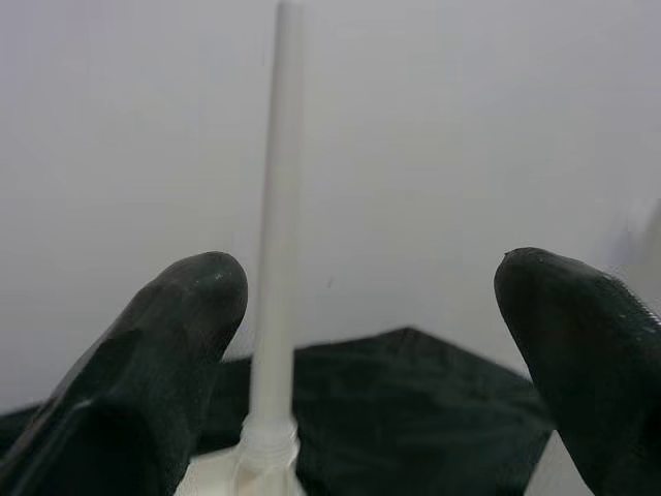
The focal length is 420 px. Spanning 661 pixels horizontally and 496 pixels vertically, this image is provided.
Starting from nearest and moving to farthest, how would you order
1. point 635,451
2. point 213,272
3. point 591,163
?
1. point 635,451
2. point 213,272
3. point 591,163

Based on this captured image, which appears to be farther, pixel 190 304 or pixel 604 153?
pixel 604 153

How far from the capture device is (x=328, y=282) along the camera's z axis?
611mm

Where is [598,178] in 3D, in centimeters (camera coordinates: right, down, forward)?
(54.7, -14.5, 86.3)

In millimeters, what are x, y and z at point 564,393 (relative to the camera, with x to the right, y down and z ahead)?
(41, 26, 74)

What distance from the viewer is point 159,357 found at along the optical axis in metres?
0.065

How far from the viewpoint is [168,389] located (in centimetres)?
6.4

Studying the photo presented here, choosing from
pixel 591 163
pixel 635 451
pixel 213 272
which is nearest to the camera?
pixel 635 451

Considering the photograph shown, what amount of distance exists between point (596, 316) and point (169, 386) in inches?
2.74

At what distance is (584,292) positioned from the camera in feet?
0.240

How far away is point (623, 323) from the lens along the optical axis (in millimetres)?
65

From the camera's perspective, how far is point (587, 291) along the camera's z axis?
73mm

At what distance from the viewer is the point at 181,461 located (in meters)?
0.070

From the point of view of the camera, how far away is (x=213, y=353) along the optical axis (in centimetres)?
7.9

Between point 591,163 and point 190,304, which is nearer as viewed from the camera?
point 190,304

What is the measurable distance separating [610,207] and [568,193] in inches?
6.15

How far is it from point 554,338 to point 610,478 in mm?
23

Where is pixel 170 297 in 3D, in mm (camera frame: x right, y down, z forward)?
(-29, 9, 74)

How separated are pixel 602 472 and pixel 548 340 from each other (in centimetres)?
2.3

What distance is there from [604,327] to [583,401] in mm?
13

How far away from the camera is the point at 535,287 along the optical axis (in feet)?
0.272

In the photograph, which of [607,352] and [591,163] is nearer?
[607,352]
